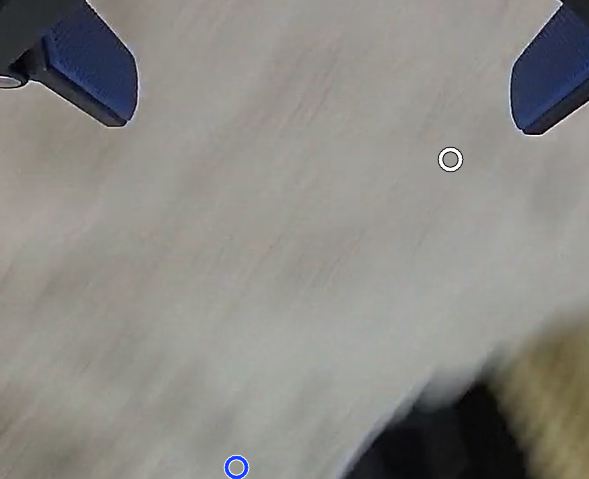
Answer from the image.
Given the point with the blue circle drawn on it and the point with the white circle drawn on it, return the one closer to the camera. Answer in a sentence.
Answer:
Of the point with the blue circle drawn on it and the point with the white circle drawn on it, the shallower in depth is the point with the white circle drawn on it.
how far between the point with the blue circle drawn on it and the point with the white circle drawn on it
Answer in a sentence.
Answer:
The actual distance between the point with the blue circle drawn on it and the point with the white circle drawn on it is close to 0.380 meters.
